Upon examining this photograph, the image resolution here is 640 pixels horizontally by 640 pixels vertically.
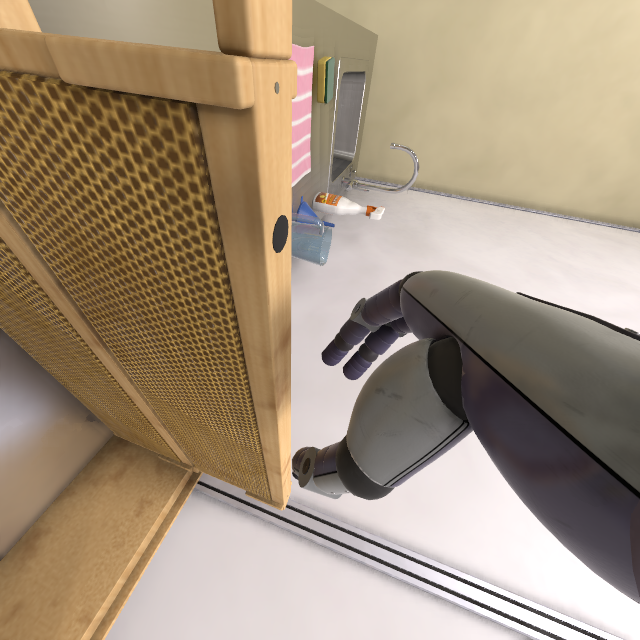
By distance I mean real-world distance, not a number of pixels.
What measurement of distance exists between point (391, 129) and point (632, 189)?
128.9cm

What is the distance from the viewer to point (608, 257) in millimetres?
1202

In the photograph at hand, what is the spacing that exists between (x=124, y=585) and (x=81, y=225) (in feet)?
1.404

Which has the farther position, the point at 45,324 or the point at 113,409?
the point at 113,409

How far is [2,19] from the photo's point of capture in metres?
0.111

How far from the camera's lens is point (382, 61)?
138.0 cm

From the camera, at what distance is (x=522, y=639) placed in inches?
14.31

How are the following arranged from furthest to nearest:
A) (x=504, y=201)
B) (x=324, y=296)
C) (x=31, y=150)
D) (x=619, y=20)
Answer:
(x=504, y=201), (x=619, y=20), (x=324, y=296), (x=31, y=150)

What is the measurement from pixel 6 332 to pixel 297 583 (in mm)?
466

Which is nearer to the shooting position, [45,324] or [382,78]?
[45,324]

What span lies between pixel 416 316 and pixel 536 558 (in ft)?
1.916

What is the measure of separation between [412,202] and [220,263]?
1.633m

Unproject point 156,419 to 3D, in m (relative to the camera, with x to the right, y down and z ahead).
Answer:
(-0.170, 0.104, 0.281)

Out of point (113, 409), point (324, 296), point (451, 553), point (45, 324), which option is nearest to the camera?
point (45, 324)

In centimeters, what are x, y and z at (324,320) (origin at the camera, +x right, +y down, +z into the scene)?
(1.3, 0.1, 77.5)

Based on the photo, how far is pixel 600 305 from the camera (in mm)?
933

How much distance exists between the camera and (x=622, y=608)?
1.288 feet

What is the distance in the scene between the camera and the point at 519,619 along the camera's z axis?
373mm

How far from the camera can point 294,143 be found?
29.43 inches

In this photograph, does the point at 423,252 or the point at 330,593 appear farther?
the point at 423,252

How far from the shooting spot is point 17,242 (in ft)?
0.463

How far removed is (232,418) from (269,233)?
161 mm

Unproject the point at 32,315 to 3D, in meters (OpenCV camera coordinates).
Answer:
(-0.210, -0.003, 0.197)
